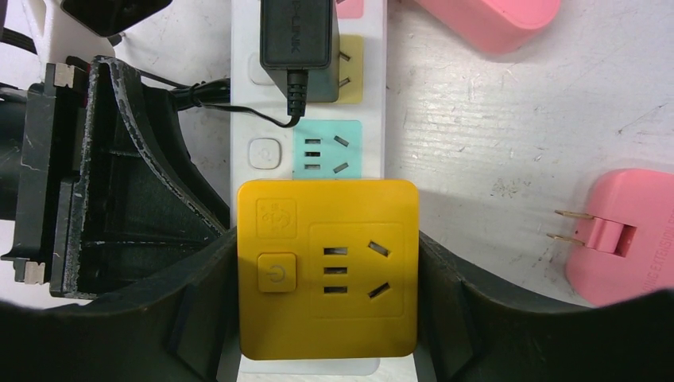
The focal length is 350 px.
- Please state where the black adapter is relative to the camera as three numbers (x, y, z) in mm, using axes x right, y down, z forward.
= (-12, -58, 118)
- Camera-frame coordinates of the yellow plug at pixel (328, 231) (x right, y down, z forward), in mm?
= (-2, 13, 110)
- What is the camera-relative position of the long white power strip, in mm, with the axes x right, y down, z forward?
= (-2, -21, 174)
